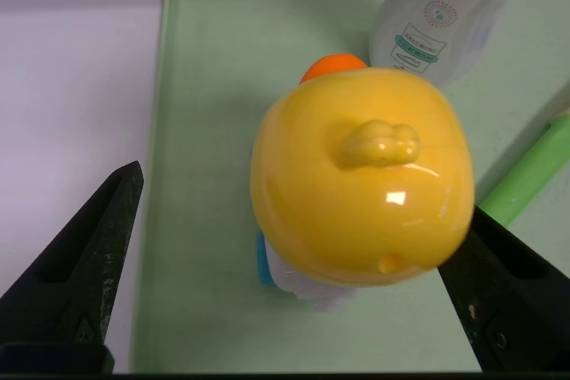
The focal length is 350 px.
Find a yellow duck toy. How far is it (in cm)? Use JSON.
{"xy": [360, 177], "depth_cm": 6.1}
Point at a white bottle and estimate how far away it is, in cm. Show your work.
Position in the image: (433, 29)
Opposite edges: (381, 6), (488, 41)
Span in the image = √((488 − 381)² + (41 − 6)²) = 113 px
Physical span ≈ 4.6 cm
Distance from the camera = focal length × physical span ÷ span in the image = 350 × 4.6 ÷ 113 = 14.2 cm
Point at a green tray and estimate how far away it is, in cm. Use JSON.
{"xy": [202, 95], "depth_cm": 19.3}
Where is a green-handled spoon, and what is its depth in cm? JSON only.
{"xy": [535, 175], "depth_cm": 15.9}
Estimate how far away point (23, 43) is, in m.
0.213
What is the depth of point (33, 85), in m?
0.206
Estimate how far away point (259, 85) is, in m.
0.192
